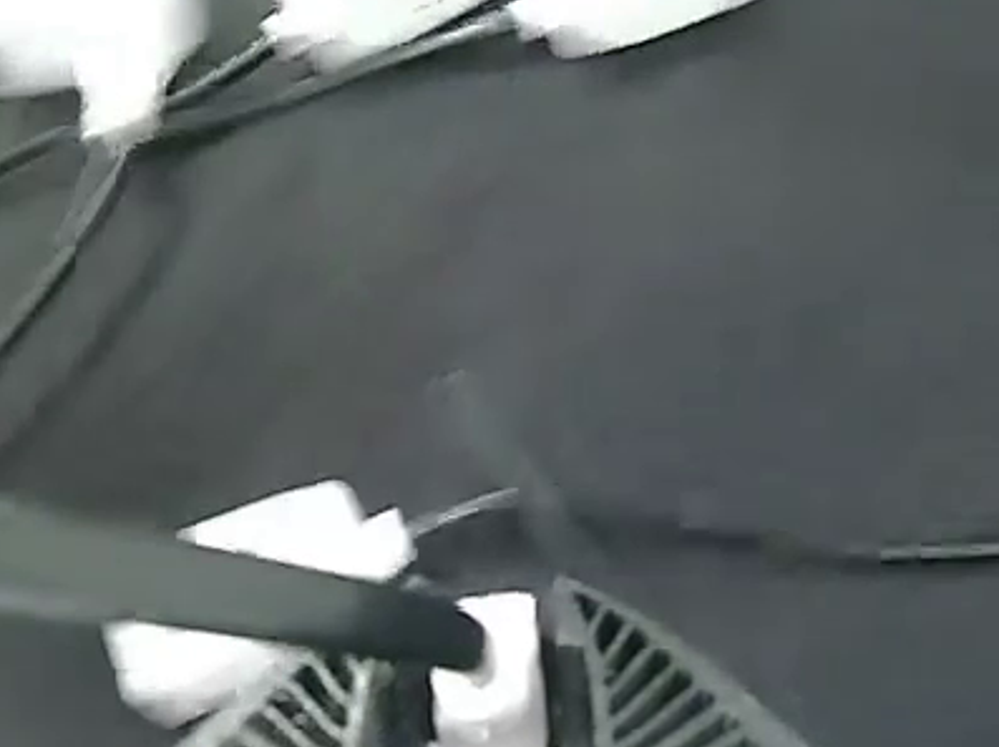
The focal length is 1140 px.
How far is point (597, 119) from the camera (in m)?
0.290
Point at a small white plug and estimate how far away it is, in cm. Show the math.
Pixel: (496, 730)
Edge pixels: (431, 719), (545, 702)
Span in the image = sqrt((545 - 431)^2 + (719 - 702)^2) = 115 px
Physical span: about 1.2 cm
Distance from the camera = focal length * physical span / span in the image = 1140 * 1.2 / 115 = 11.9 cm
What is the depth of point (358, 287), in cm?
27.0
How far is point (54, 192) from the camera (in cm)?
28.5
